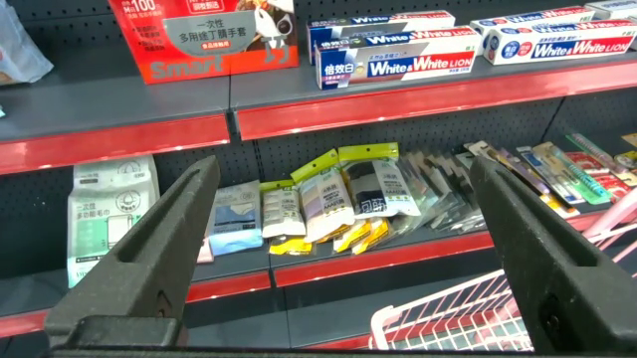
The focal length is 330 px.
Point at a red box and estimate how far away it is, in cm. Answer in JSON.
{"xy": [195, 39], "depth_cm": 47.1}
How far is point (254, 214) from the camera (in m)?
0.79
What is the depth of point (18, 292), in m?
0.73
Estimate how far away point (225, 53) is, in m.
0.49
